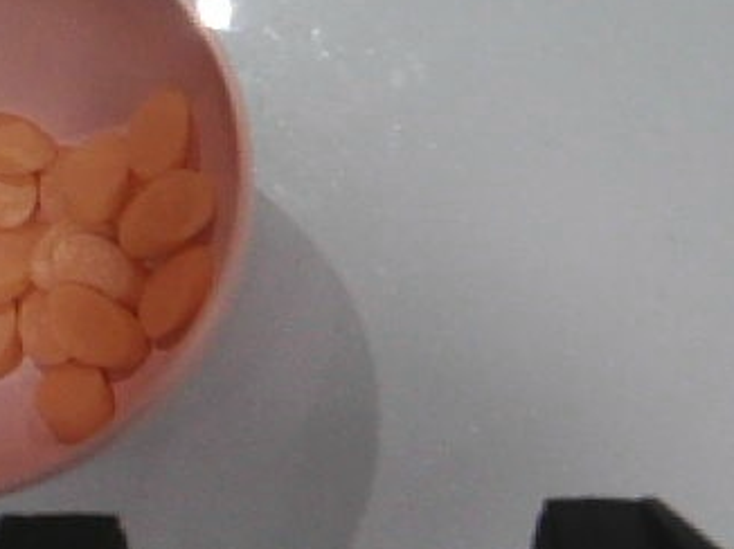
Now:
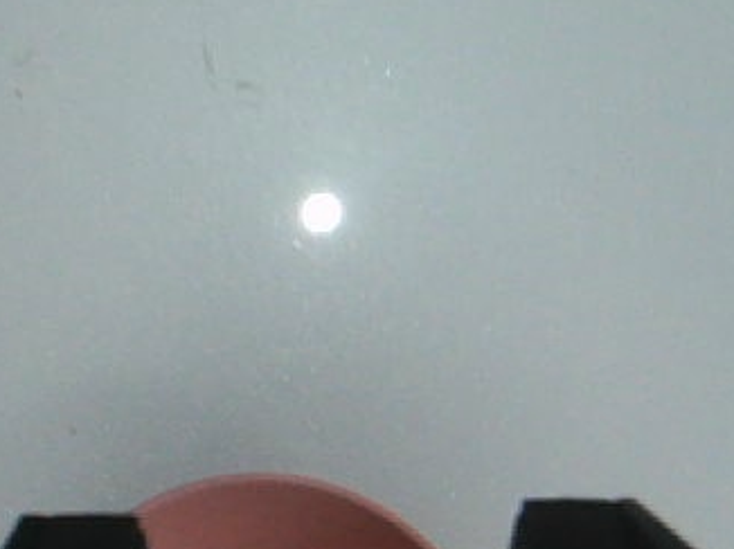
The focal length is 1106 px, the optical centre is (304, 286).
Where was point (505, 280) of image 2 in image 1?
out of view
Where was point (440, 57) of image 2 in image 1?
out of view
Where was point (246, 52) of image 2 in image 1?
out of view
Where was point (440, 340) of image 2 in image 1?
out of view
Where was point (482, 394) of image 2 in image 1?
out of view
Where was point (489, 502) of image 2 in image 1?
out of view
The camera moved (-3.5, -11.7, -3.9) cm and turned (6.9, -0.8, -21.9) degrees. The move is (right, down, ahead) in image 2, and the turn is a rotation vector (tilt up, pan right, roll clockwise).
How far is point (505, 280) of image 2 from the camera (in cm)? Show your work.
In image 1: out of view, so can't triangulate
Depth ≈ 39.9 cm
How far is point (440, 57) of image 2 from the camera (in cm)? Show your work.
In image 1: out of view, so can't triangulate
Depth ≈ 44.4 cm
